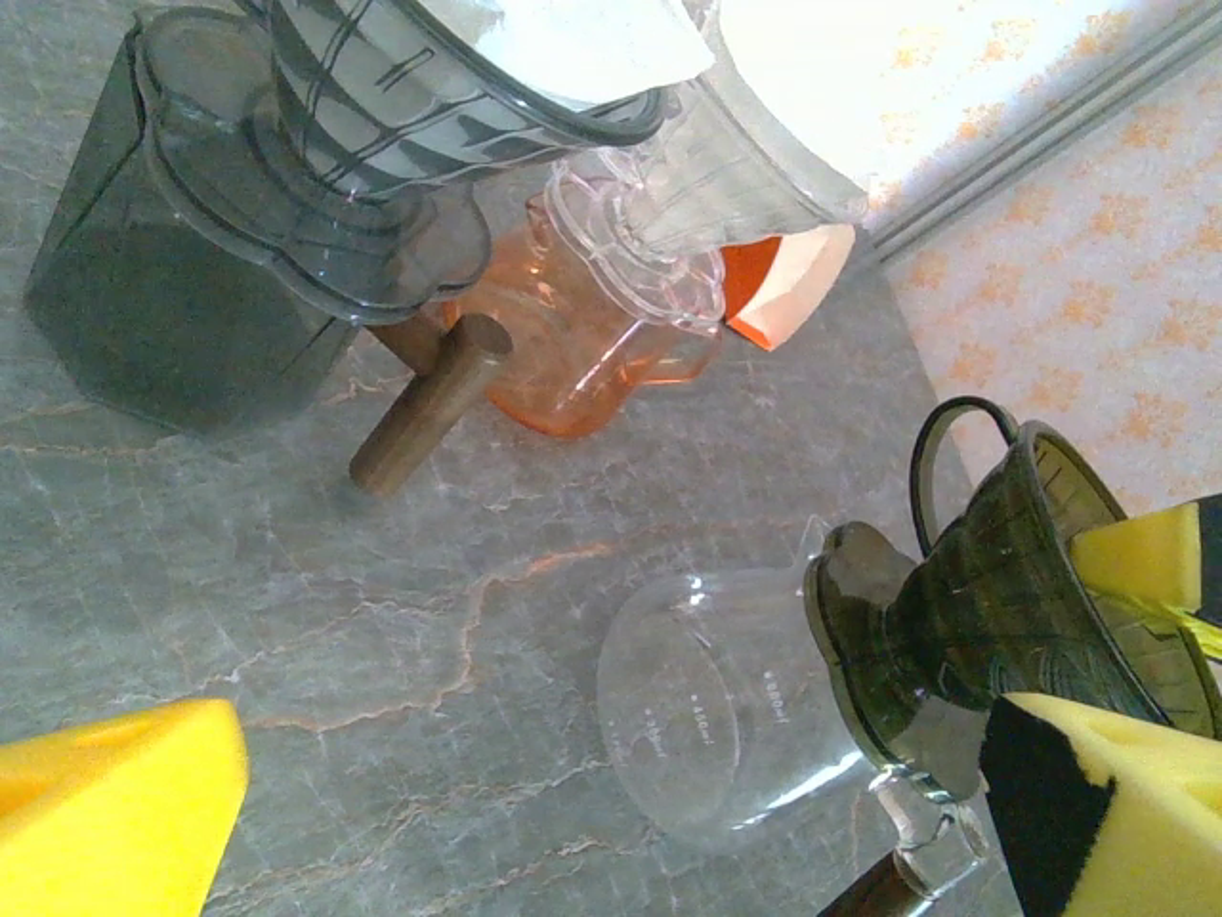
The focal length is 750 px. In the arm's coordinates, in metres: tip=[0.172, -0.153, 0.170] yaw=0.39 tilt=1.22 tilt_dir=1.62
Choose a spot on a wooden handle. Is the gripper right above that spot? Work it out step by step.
Wooden handle: pixel (478, 348)
Going straight down, the gripper lands at: (187, 876)
Error right in the image ≈ 0.012 m
Error up in the image ≈ 0.128 m
Image right, in the arm's axes = (cos(yaw), sin(yaw)) = (cos(0.39), sin(0.39)) = (0.925, 0.380)
Image up, in the arm's axes = (-sin(yaw), cos(yaw)) = (-0.380, 0.925)
Move = error right × image right + error up × image up = 0.012 × (0.925, 0.380) + 0.128 × (-0.380, 0.925) = (-0.038, 0.123) m
Target = tip + move = (0.172, -0.153) + (-0.038, 0.123) = (0.134, -0.030) m
Length of the move = √((-0.038)² + 0.123²) = 0.129 m
Lined up (within 0.02 m)? 0.129 ≥ 0.02, so no
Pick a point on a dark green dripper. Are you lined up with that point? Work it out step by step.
Dark green dripper: pixel (923, 640)
Going straight down, the gripper lands at: (187, 876)
Error right in the image ≈ 0.153 m
Error up in the image ≈ 0.065 m
Image right, in the arm's axes = (cos(yaw), sin(yaw)) = (cos(0.39), sin(0.39)) = (0.925, 0.380)
Image up, in the arm's axes = (-sin(yaw), cos(yaw)) = (-0.380, 0.925)
Move = error right × image right + error up × image up = 0.153 × (0.925, 0.380) + 0.065 × (-0.380, 0.925) = (0.117, 0.118) m
Target = tip + move = (0.172, -0.153) + (0.117, 0.118) = (0.289, -0.035) m
Length of the move = √(0.117² + 0.118²) = 0.166 m
Lined up (within 0.02 m)? 0.166 ≥ 0.02, so no
